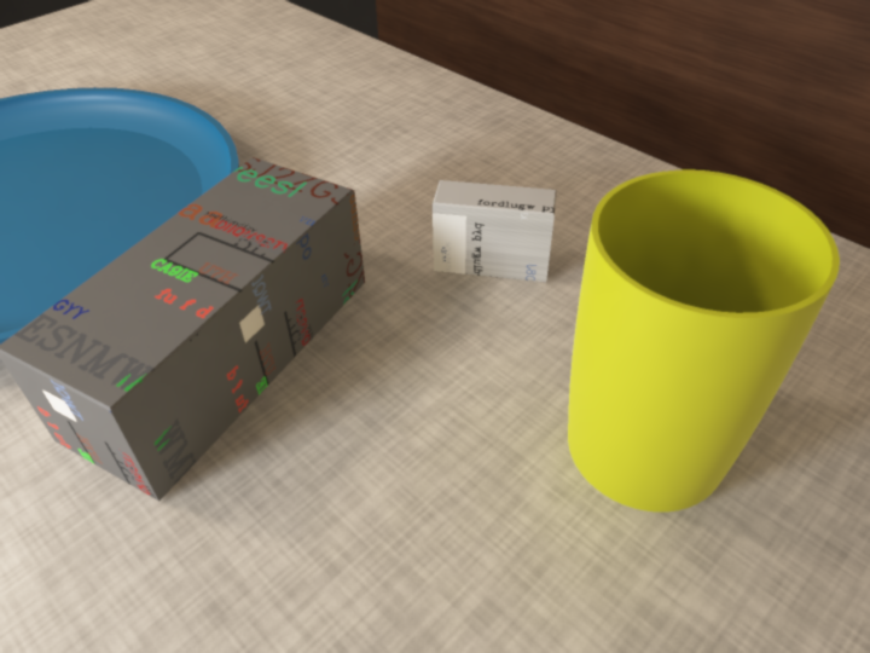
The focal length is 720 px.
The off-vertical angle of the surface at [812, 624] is 90°.
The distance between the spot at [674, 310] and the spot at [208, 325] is 16.2 centimetres.
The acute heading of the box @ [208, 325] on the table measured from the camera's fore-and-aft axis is 30°.
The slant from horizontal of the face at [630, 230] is 89°.
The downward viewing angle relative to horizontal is 45°.
